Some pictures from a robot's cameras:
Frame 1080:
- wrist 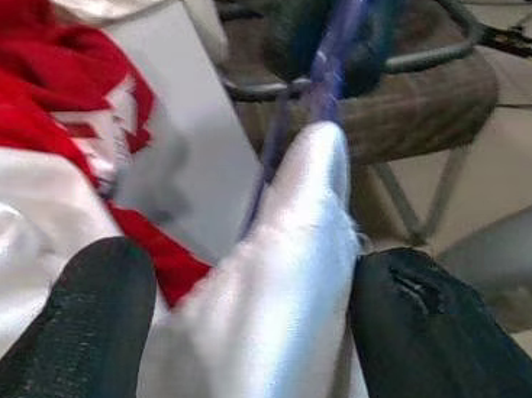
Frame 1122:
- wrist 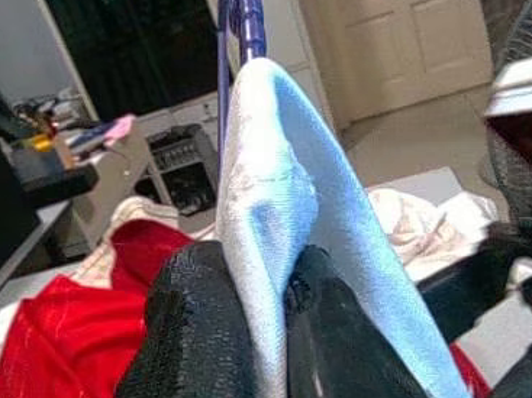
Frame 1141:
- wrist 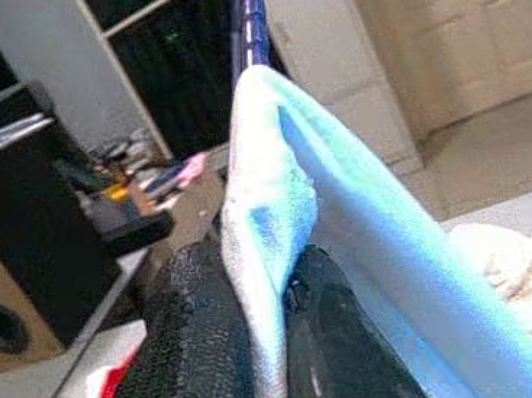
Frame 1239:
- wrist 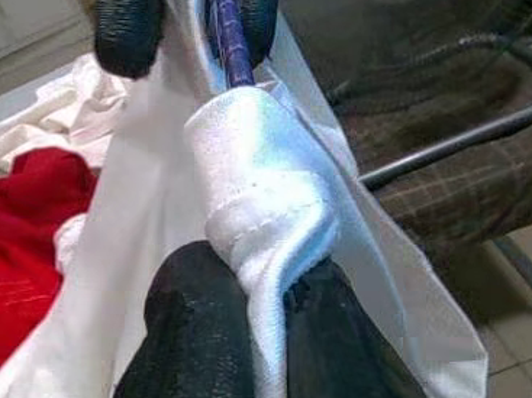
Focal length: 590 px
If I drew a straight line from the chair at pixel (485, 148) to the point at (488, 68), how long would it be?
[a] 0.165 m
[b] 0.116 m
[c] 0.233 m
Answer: [a]
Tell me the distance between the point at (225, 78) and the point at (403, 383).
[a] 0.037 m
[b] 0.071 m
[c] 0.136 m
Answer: [b]
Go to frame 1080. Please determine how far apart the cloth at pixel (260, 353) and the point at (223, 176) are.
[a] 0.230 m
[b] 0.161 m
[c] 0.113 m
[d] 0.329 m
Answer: [d]
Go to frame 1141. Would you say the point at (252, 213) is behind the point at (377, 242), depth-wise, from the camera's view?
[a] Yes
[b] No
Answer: [b]
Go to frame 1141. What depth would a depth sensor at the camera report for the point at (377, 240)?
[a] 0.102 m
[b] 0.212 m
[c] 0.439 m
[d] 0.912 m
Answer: [a]
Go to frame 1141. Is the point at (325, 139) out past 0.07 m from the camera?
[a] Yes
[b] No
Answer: [a]
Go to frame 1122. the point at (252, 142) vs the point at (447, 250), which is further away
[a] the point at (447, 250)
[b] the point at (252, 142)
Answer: [a]
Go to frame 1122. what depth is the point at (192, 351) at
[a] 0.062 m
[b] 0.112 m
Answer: [a]
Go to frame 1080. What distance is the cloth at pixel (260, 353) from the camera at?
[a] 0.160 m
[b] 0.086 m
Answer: [b]
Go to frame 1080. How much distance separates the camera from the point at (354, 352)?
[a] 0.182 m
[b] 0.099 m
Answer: [b]
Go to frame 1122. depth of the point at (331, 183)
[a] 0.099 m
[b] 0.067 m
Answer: [a]
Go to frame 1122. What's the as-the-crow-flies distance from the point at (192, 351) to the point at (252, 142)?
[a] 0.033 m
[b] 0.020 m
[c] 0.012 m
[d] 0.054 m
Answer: [a]
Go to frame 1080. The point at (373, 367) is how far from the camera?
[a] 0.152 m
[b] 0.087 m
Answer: [b]
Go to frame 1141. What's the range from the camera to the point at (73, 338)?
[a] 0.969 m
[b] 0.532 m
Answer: [a]
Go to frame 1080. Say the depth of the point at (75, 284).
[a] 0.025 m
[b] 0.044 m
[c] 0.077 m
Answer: [c]
